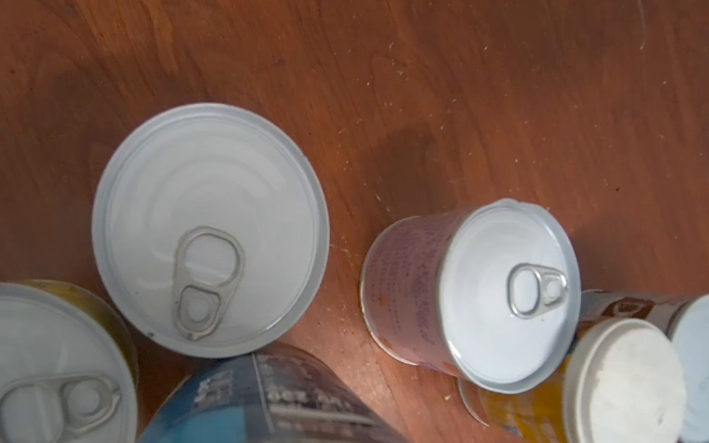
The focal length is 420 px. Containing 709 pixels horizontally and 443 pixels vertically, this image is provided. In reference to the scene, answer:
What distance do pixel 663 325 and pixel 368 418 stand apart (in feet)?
0.698

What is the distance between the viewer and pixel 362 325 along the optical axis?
0.723 ft

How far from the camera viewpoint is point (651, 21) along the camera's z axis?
13.78 inches

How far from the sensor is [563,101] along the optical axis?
0.304 m

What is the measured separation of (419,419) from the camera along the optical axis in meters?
0.232

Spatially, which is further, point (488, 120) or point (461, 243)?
point (488, 120)

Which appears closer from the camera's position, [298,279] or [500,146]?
[298,279]

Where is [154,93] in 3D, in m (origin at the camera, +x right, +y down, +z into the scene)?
(-0.089, -0.052, 0.182)

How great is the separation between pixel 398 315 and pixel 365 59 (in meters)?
0.126

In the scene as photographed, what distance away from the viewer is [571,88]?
0.308m

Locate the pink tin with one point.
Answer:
[411,293]

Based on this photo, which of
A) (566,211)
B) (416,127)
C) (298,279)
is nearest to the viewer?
(298,279)

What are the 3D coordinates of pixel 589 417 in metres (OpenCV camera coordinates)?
(0.093, 0.075, 0.183)

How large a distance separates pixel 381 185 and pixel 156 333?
144 mm

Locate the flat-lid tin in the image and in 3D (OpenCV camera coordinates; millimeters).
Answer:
(622, 403), at (109, 72, 191)

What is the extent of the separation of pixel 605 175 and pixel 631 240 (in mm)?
47

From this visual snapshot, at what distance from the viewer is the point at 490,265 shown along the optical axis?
0.600 feet

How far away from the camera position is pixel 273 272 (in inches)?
5.48

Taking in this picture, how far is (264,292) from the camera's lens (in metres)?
0.137
